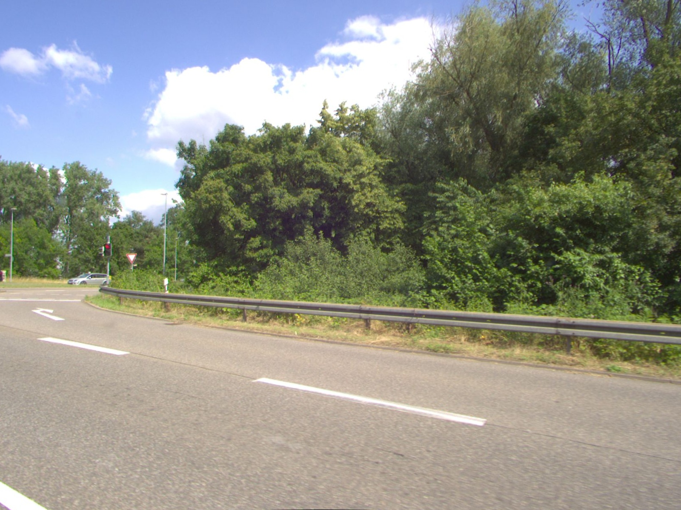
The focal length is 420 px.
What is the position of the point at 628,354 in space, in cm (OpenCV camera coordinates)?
(518, 174, 780)

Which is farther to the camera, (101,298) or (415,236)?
(415,236)

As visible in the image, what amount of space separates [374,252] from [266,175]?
7.06 meters

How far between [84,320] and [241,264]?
41.4ft

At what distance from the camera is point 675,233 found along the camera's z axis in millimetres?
10739

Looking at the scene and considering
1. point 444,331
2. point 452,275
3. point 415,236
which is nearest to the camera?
point 444,331

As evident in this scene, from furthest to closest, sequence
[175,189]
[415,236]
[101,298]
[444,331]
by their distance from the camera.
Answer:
[175,189]
[415,236]
[101,298]
[444,331]

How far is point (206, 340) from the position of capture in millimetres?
9185

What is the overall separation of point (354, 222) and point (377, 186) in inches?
97.6

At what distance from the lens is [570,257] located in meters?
10.7

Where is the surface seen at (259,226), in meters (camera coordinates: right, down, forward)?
(-4.78, -1.61, 24.32)

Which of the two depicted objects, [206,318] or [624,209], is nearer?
[624,209]

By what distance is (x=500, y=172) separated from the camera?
2154 centimetres

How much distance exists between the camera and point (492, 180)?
24804mm

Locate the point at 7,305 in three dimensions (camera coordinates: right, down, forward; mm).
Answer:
(-12784, 1865, 15387)

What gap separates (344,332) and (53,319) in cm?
863

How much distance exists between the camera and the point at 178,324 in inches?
465

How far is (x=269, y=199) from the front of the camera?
2274 centimetres

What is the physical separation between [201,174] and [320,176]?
1057cm

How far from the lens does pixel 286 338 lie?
32.7 feet

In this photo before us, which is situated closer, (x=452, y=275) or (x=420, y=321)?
(x=420, y=321)

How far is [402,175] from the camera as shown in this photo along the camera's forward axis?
27691 millimetres

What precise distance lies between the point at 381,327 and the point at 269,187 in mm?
14064
